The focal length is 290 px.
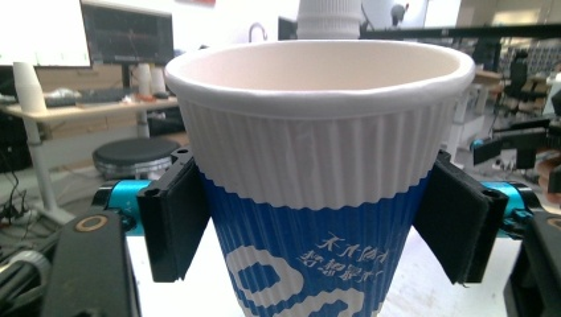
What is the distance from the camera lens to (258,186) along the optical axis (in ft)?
0.197

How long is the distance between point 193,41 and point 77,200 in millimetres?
1940

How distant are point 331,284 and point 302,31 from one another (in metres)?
0.321

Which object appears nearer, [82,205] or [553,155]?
[553,155]

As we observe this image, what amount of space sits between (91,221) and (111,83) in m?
2.478

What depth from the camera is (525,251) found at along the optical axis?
65 millimetres

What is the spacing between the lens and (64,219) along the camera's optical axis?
4.711ft

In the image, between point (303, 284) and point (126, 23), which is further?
point (126, 23)

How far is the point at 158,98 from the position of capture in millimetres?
1513

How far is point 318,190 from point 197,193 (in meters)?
0.043

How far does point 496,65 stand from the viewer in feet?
8.098

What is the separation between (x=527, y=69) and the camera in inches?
189.50

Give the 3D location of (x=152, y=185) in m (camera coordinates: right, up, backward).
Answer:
(-0.034, -0.007, -0.077)

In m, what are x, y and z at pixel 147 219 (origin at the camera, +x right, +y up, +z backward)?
(-0.034, -0.016, -0.073)

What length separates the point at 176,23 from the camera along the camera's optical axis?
2.806 m

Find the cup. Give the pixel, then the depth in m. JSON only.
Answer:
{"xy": [318, 192], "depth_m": 0.057}

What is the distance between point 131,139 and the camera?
120.9 centimetres
